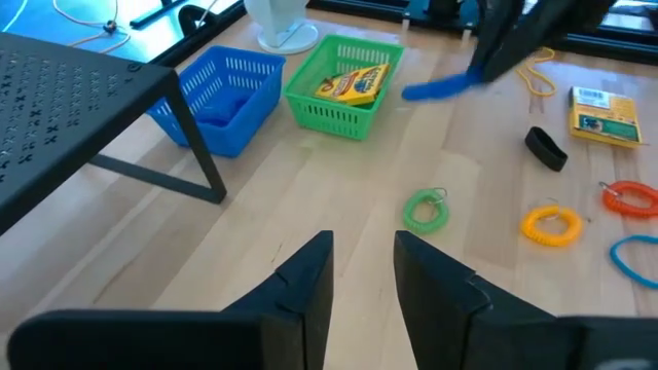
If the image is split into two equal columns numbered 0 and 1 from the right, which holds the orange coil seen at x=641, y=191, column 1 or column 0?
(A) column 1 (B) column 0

B

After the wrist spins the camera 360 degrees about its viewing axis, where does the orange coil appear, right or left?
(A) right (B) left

A

